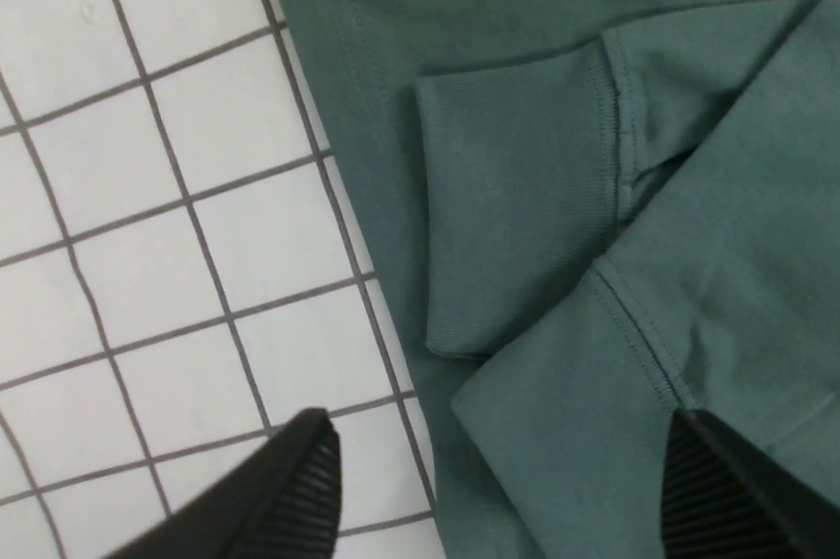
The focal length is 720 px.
The ribbed cuff near (520, 120) width? Use a full sentence.
The ribbed cuff near (520, 120) measures 55 millimeters across.
Please tell me the depth of the ribbed cuff near (520, 120) as seen from the camera. Use a full sentence.
The depth of the ribbed cuff near (520, 120) is 209 millimeters.
Next: overall length of the ribbed cuff near (520, 120). Use a full sentence.
Based on the photo, the length of the ribbed cuff near (520, 120) is estimated at 77 millimeters.
